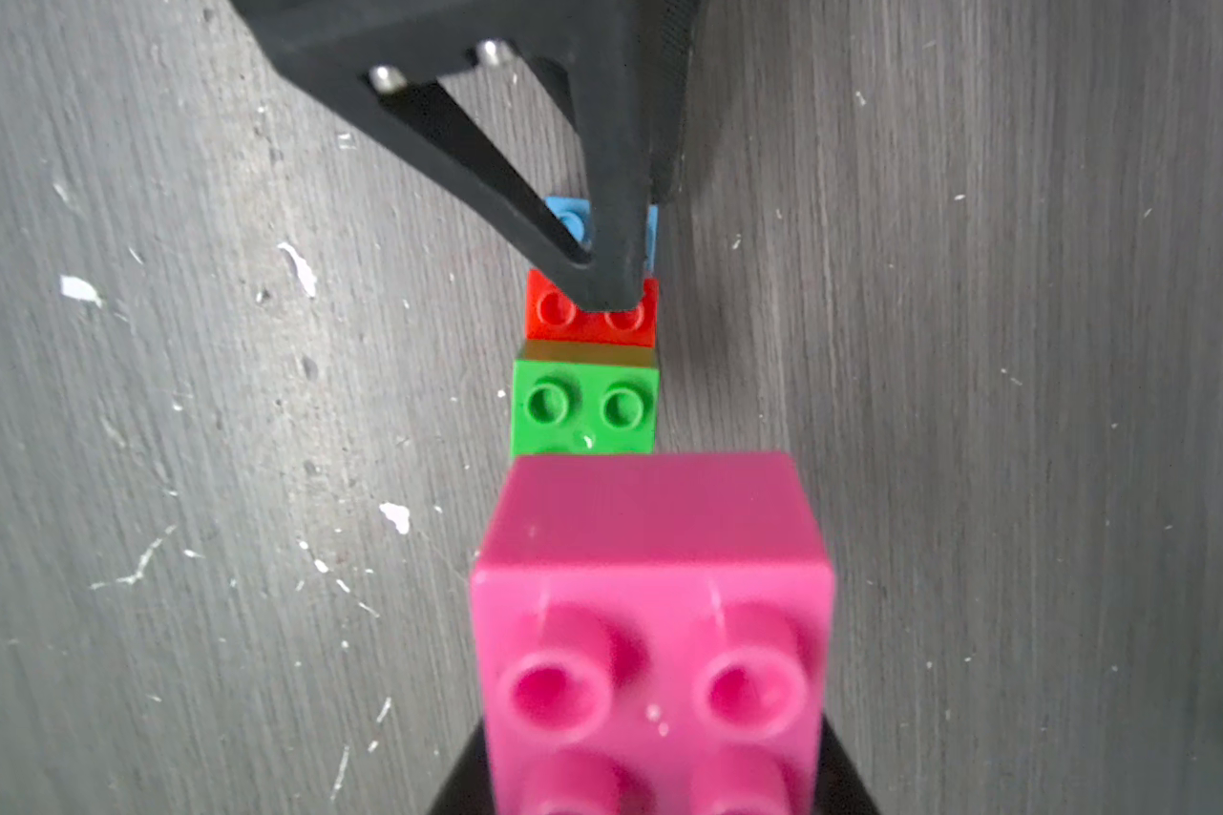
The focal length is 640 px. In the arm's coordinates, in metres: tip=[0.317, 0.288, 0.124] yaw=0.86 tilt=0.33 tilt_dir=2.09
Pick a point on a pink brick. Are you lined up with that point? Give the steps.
Pink brick: pixel (650, 584)
Where the gripper would land: (644, 444)
Error right in the picture: about -0.007 m
Error up in the picture: about 0.035 m (measured parallel to the ground, though from here the point appears below the landing spot)
Picture right, in the arm's axes = (cos(yaw), sin(yaw)) = (cos(0.86), sin(0.86)) = (0.652, 0.758)
Picture up, in the arm's axes = (-sin(yaw), cos(yaw)) = (-0.758, 0.652)
Move = error right * picture right + error up * picture up = -0.007 * (0.652, 0.758) + 0.035 * (-0.758, 0.652) = (-0.031, 0.018) m
New position = tip + move = (0.317, 0.288) + (-0.031, 0.018) = (0.286, 0.306) m
Length of the move = sqrt((-0.031)^2 + 0.018^2) = 0.036 m
Lined up (within 0.02 m)? 0.036 >= 0.02, so no
